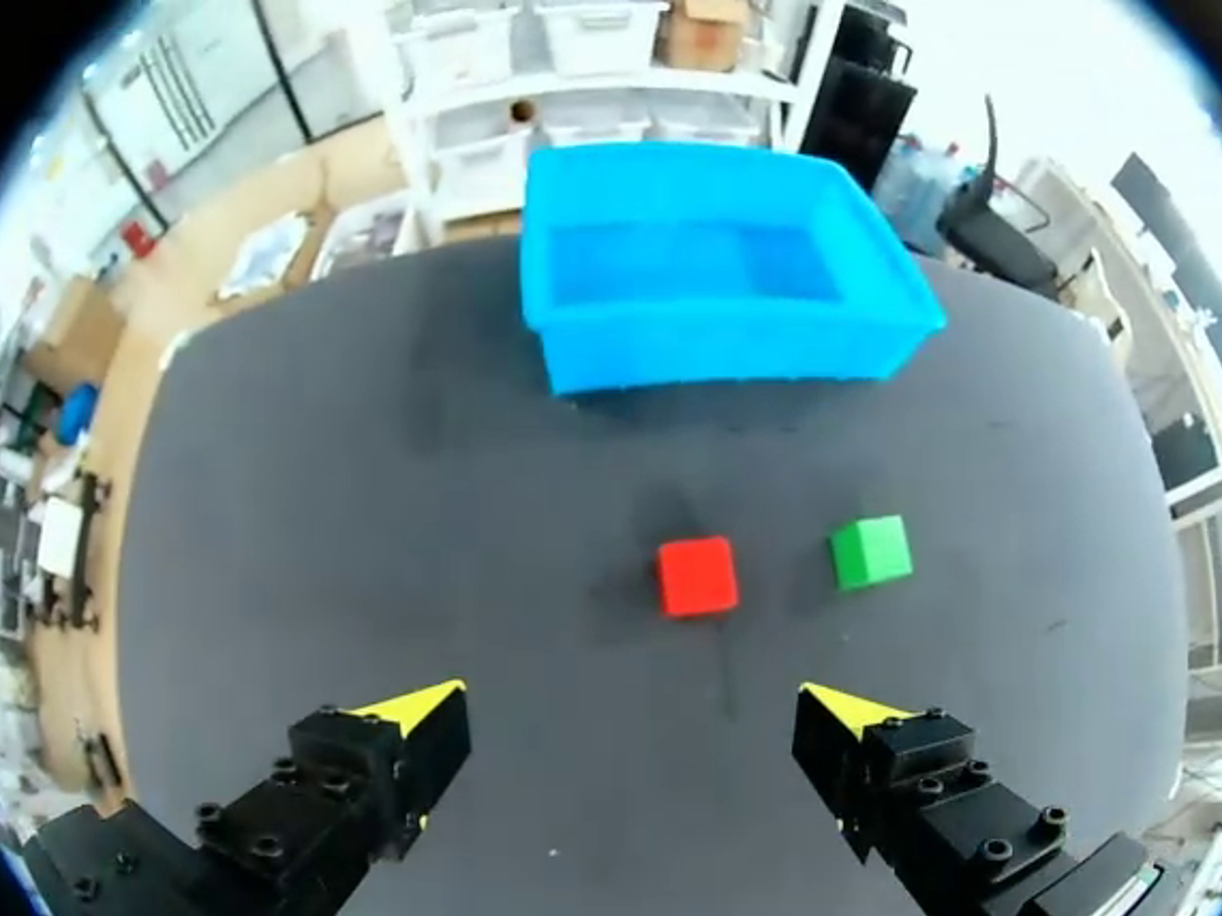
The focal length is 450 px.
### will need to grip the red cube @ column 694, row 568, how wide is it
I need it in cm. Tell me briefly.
Probably around 3.2 cm.

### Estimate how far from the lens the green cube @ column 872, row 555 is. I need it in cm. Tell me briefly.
Maybe 19.8 cm.

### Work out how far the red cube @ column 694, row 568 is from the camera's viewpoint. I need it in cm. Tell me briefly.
Maybe 19.2 cm.

